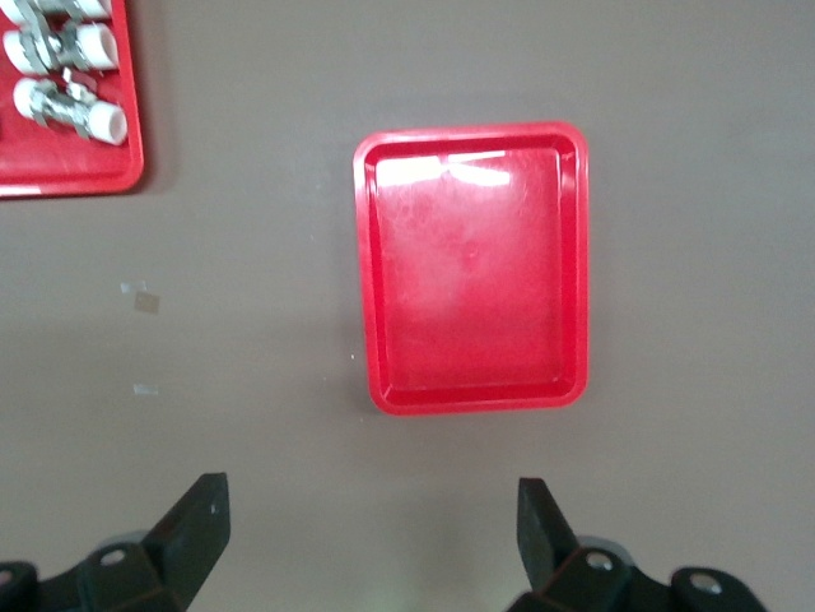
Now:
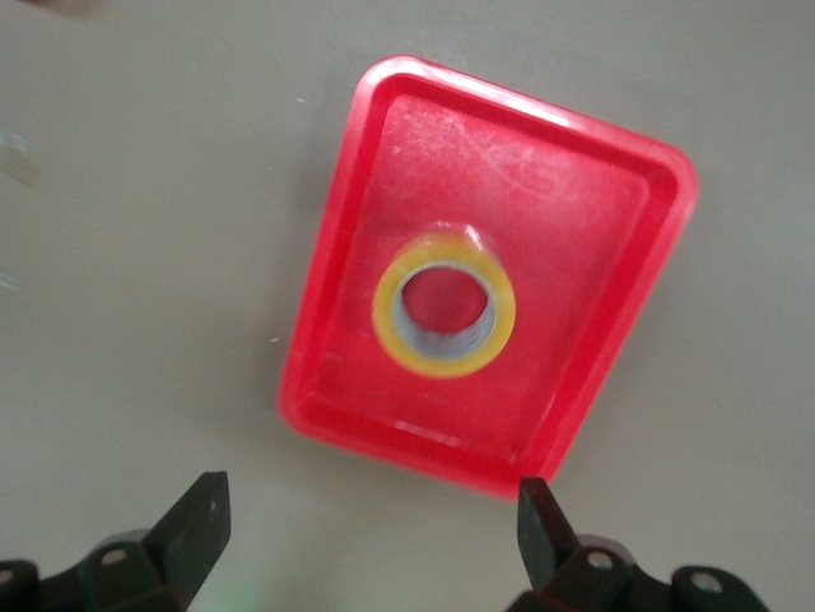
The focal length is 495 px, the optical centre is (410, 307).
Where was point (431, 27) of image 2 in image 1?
[383, 113]
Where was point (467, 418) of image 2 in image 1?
[510, 361]
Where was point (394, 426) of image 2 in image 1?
[460, 388]
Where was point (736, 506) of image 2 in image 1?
[732, 350]
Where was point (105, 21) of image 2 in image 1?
[182, 186]
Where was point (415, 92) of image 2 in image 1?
[389, 151]
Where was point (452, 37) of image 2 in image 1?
[399, 113]
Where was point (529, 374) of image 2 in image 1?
[538, 309]
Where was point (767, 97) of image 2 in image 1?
[601, 74]
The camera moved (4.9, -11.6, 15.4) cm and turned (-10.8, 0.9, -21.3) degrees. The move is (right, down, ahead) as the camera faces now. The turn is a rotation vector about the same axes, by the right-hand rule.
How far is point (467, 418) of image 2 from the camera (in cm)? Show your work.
Same point in image 1: (510, 361)
Lens distortion: small
With the camera's turn undone = (510, 361) rotated by (10.8, -0.9, 21.3) degrees = (492, 300)
Parallax in y = 300 − 418 = -118 px
Pixels from centre = 300 − 307 = -7 px
Depth = (focal length × move down − pixels from centre × move ahead) / parallax = (495 × (-11.6) − (-7) × 15.4) / (-118) = (-5742 − (-107.8)) / (-118) = -5634.2 / (-118) = 47.7 cm
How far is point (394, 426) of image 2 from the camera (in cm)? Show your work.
Same point in image 1: (460, 388)
Lens distortion: small
With the camera's turn undone = (460, 388) rotated by (10.8, -0.9, 21.3) degrees = (436, 307)
Parallax in y = 307 − 426 = -119 px
Pixels from centre = 307 − 307 = 0 px
Depth = (focal length × move down − pixels from centre × move ahead) / parallax = (495 × (-11.6) − 0 × 15.4) / (-119) = (-5742 − 0) / (-119) = -5742 / (-119) = 48.3 cm
